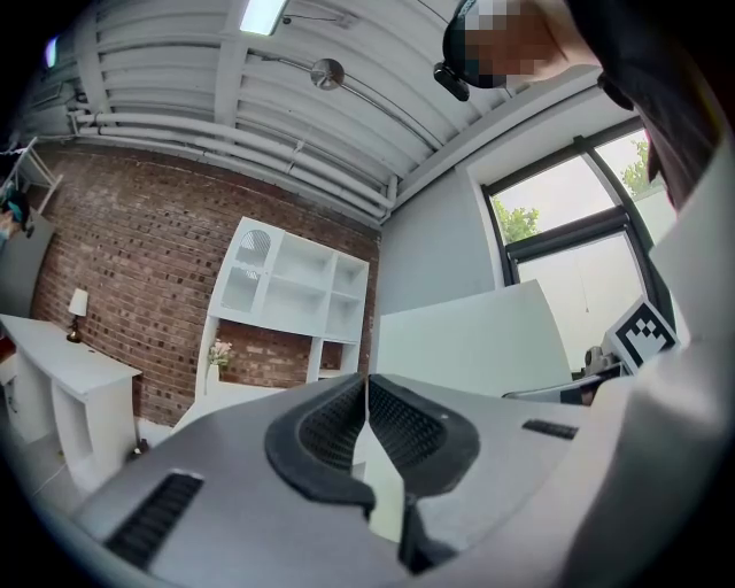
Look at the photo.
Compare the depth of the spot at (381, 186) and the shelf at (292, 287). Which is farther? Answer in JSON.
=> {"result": "spot at (381, 186)"}
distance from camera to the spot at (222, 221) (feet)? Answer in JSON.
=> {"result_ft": 3.7}
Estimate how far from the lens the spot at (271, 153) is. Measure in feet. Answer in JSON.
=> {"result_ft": 3.7}
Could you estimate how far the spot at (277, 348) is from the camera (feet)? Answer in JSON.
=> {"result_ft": 3.9}
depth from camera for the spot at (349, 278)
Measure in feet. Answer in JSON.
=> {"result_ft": 5.2}
